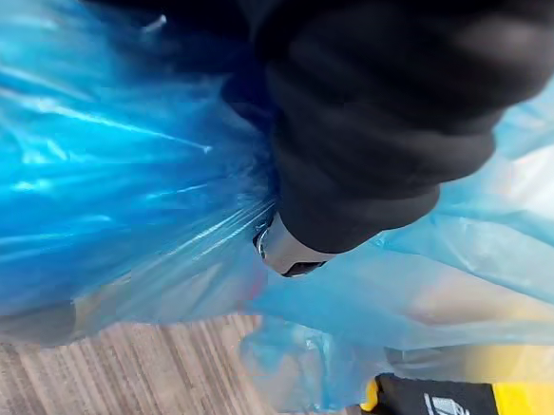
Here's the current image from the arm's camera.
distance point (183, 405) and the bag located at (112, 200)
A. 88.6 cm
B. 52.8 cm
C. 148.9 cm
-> B. 52.8 cm
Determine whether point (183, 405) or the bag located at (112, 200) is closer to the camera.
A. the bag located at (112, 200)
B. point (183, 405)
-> A. the bag located at (112, 200)
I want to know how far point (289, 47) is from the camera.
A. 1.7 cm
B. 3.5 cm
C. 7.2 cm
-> C. 7.2 cm
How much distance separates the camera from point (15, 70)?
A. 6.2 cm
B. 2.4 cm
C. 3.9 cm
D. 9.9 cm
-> D. 9.9 cm
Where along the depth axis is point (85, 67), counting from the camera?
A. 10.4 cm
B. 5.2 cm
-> A. 10.4 cm
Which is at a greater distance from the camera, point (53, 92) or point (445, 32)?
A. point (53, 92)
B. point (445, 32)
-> A. point (53, 92)
